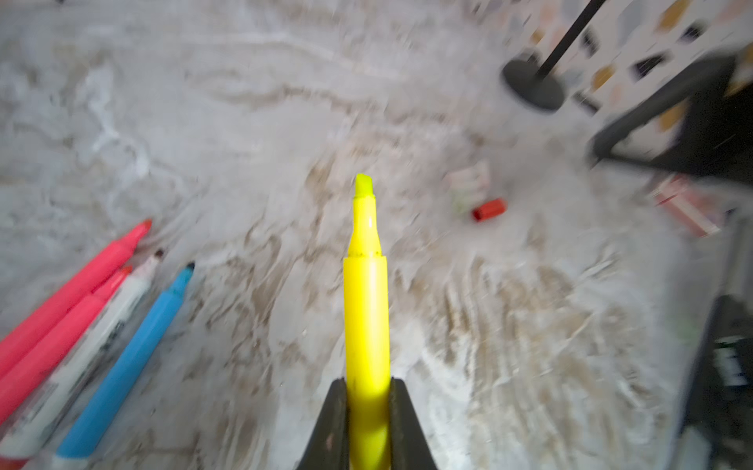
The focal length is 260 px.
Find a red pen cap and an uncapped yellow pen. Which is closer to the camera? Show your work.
Red pen cap: at (488, 210), depth ≈ 29.4 cm
Uncapped yellow pen: at (366, 305), depth ≈ 8.4 cm
Comparison: 8.4 < 29.4
Answer: uncapped yellow pen
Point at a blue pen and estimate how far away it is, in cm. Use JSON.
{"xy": [133, 346], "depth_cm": 16.8}
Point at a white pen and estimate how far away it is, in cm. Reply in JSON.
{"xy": [94, 338], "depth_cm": 16.4}
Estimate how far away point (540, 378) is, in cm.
23.9
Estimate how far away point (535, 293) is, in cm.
27.7
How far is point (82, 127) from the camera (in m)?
0.233
